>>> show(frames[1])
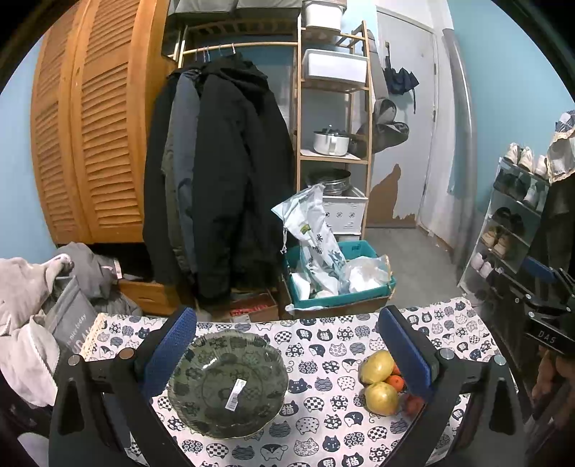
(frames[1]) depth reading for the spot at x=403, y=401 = 32.6 centimeters
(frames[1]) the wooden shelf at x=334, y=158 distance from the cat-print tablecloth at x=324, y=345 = 65.0 centimeters
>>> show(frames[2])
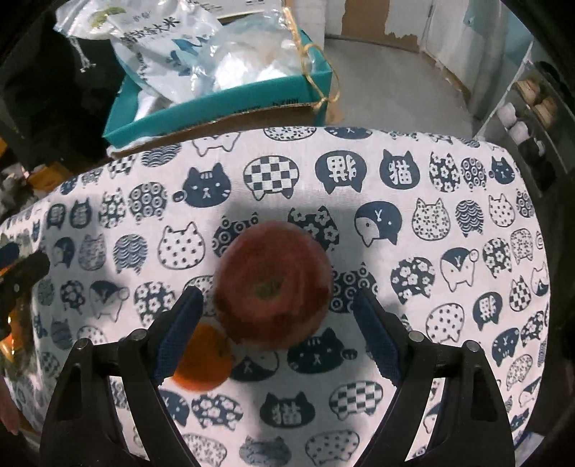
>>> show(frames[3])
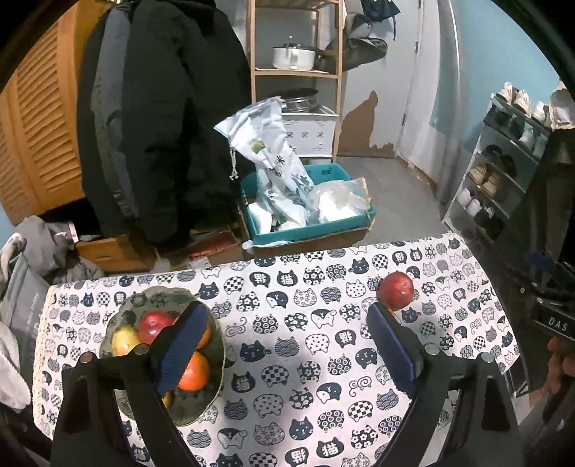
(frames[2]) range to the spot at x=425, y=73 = 80.8 centimeters
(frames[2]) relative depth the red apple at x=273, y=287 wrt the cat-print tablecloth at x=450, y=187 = -5.6 centimeters
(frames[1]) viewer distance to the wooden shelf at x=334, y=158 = 78.8 centimeters
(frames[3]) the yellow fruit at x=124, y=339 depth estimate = 25.5 centimeters
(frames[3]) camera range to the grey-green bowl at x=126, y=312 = 33.4 centimeters
